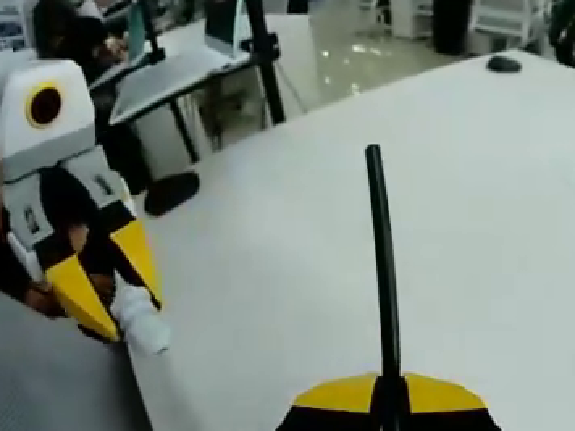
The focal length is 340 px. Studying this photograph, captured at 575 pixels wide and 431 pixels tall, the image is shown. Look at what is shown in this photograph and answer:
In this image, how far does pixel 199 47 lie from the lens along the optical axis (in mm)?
756

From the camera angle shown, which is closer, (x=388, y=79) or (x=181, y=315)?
(x=181, y=315)

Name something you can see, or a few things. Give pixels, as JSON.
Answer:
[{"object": "cable", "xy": [385, 262]}]

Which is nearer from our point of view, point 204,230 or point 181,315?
point 181,315

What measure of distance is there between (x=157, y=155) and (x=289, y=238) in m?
1.75

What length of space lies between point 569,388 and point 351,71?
10.593ft

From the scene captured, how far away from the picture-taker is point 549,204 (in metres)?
0.34

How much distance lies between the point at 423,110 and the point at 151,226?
0.52 m

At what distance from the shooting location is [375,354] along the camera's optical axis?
10.58 inches

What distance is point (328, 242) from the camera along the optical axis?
1.256ft

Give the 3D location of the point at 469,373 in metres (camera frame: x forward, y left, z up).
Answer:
(0.229, -0.140, -0.133)

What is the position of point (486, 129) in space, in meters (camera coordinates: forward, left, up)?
(0.494, -0.331, 0.148)

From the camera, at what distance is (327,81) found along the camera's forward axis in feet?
9.48

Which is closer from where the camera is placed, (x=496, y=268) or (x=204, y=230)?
(x=496, y=268)

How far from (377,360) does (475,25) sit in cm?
293.8

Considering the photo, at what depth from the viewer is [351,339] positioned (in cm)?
28.6

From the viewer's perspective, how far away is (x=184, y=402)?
0.896 ft

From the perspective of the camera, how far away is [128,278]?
0.17 m
